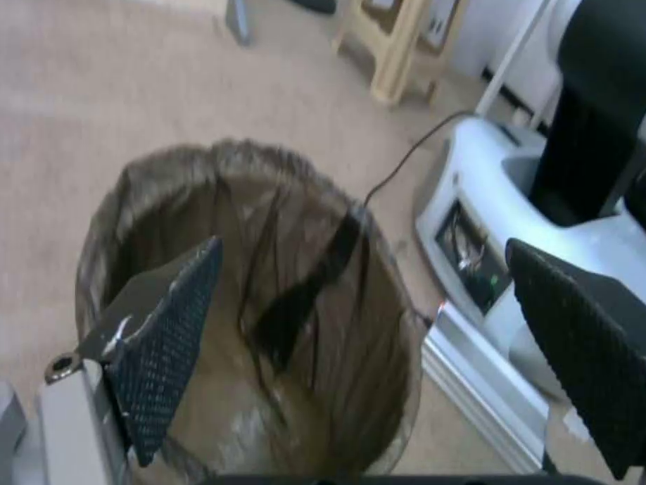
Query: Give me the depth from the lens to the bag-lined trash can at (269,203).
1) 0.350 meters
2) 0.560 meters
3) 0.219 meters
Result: 1
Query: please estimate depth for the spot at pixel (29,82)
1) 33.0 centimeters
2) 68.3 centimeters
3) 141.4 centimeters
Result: 2
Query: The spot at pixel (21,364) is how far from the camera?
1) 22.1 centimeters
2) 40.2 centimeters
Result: 2
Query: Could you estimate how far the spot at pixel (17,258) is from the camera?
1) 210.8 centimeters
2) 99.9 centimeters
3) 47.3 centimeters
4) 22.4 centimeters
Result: 3
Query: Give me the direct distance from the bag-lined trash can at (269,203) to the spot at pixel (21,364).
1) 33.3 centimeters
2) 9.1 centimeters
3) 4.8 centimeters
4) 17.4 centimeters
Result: 1
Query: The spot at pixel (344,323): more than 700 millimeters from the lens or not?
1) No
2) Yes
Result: 1
